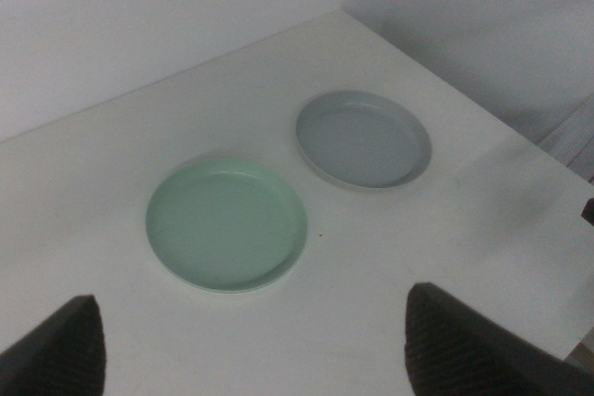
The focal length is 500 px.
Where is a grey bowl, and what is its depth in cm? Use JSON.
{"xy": [363, 139], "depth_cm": 71.1}
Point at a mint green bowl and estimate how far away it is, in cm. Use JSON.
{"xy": [227, 223], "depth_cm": 60.7}
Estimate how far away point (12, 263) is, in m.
0.546
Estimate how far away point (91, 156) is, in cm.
66.0
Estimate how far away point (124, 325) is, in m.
0.510
